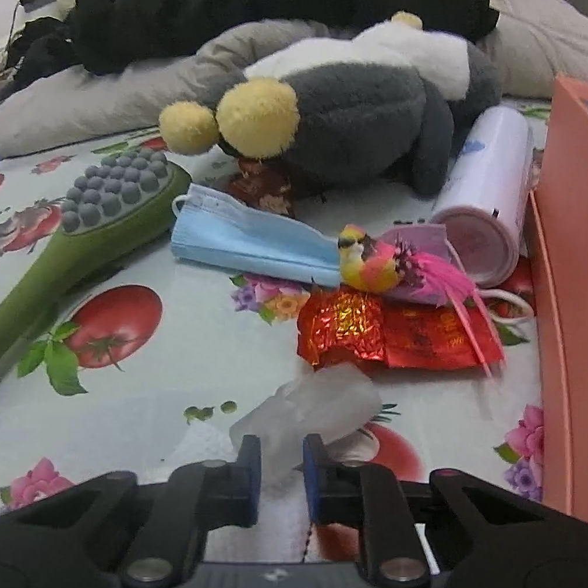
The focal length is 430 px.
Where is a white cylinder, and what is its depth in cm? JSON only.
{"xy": [492, 191], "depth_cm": 21.8}
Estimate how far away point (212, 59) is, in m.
0.423
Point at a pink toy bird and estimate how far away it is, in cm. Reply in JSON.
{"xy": [382, 264], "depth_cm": 21.6}
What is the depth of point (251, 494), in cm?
10.4
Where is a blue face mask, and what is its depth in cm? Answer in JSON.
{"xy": [248, 244], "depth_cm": 26.4}
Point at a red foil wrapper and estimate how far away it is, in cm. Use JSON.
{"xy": [388, 331], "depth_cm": 22.0}
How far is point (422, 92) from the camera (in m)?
0.271
